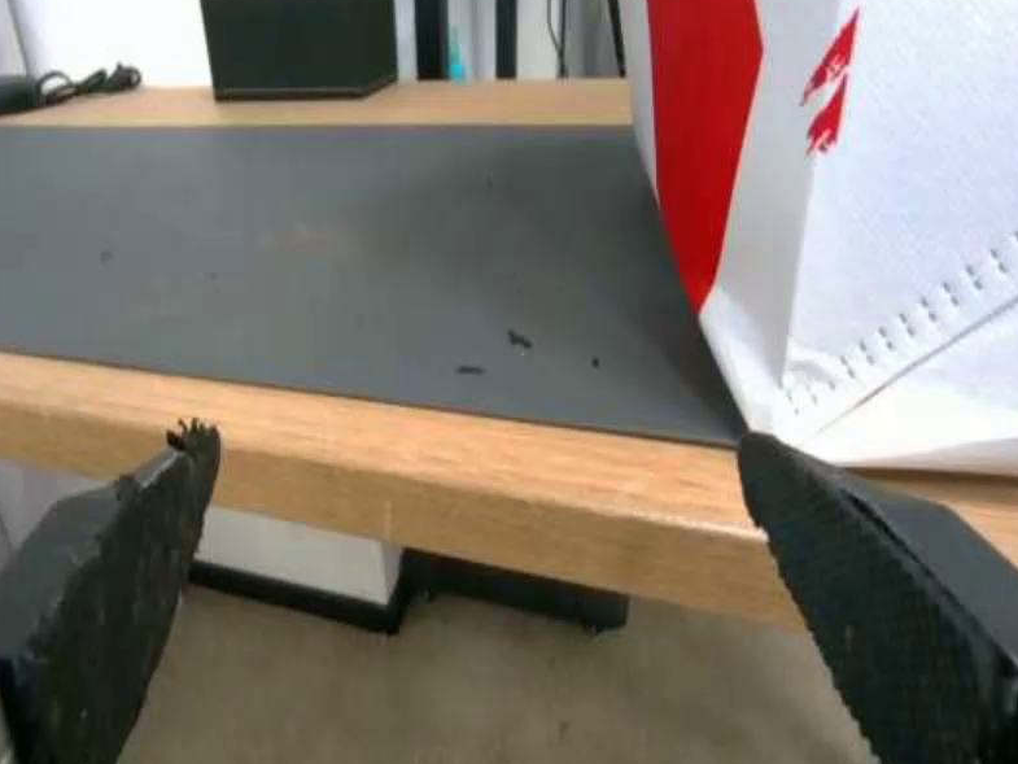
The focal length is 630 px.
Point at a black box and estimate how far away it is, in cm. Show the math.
Pixel: (282, 38)
Endpoints: (206, 41), (394, 38)
Size in the image = √((394 − 206)² + (41 − 38)²) = 188 px
Physical size ≈ 23.0 cm
Distance from the camera = focal length × physical size / size in the image = 630 × 23.0 / 188 = 77.1 cm
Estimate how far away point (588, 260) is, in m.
0.329
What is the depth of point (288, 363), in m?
0.270
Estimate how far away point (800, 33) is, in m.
0.160
